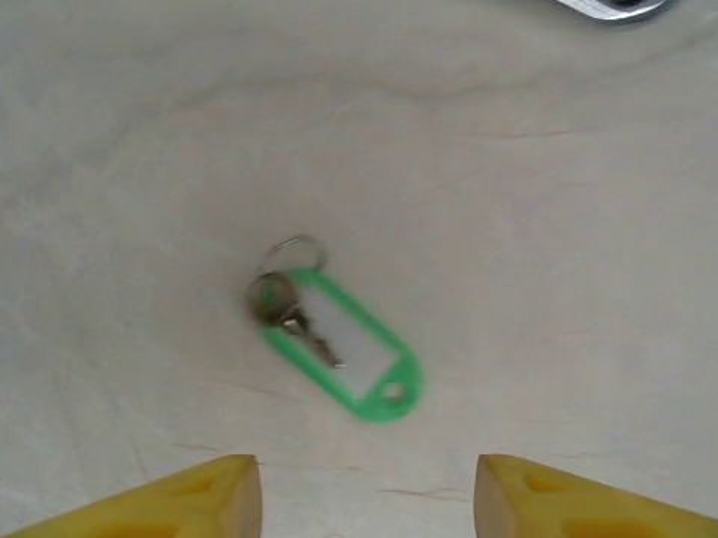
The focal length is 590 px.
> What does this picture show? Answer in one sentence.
A small key with a green-framed tag lies on a pale, veined surface in front of two yellow gripper fingers.
> What distance is the green tag at 335,339 from the camera at (m)? Roughly is fine. Format: JSON
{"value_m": 0.15}
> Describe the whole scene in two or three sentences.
A small key on a ring rests on top of a green tag with a white label, on a pale surface with faint veins. Two yellow gripper fingers reach in from the bottom corners. Part of a shiny silver object is visible at the top edge, towards the right.
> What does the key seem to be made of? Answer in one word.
Metal
